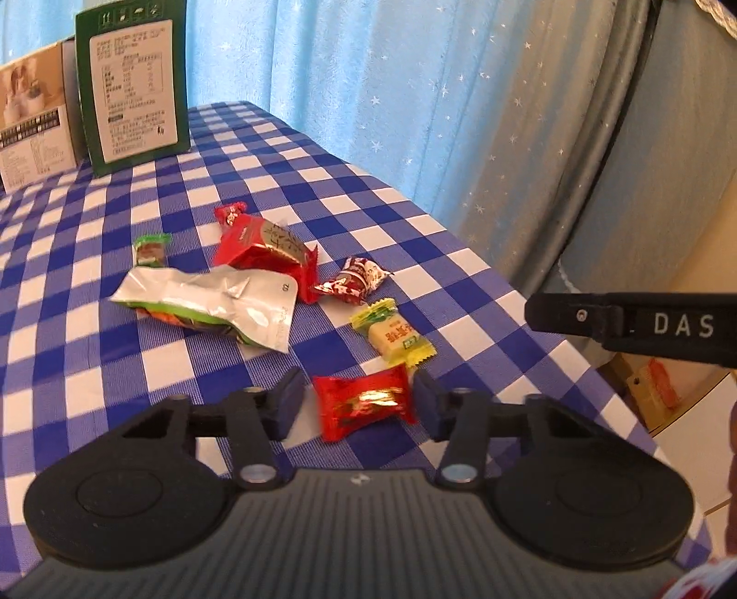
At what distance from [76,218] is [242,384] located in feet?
0.822

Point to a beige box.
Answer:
(35, 120)

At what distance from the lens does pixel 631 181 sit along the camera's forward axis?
0.703 metres

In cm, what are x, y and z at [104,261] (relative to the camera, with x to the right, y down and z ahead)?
(-19.5, -2.3, 20.9)

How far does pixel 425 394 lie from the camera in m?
0.110

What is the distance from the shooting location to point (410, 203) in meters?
0.320

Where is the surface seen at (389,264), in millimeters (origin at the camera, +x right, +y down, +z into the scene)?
(22, -19, 249)

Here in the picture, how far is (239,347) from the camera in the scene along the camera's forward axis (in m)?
0.180

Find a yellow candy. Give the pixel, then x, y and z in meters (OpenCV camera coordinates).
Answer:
(394, 339), at (0.019, 0.026, 0.185)

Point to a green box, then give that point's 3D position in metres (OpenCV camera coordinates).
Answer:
(134, 88), at (-0.243, -0.219, 0.262)

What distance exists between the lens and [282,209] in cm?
28.4

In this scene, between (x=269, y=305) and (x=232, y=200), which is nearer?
(x=269, y=305)

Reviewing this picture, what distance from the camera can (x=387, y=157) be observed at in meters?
0.775

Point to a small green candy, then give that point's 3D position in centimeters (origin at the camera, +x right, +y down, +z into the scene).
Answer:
(150, 251), at (-14.8, -2.8, 21.0)

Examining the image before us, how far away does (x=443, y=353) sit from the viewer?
0.643 ft

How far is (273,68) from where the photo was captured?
22.96 inches

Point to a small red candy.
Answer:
[366,404]

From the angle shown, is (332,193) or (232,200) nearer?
(232,200)

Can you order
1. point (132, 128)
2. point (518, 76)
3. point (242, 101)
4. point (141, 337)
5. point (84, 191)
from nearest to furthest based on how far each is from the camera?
point (141, 337)
point (84, 191)
point (132, 128)
point (242, 101)
point (518, 76)

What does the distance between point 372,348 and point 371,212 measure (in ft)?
0.481

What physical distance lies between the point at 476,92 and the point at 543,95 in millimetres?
224

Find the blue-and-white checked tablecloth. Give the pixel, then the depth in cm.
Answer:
(69, 258), 20.4 cm

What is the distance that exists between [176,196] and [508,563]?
0.334 metres
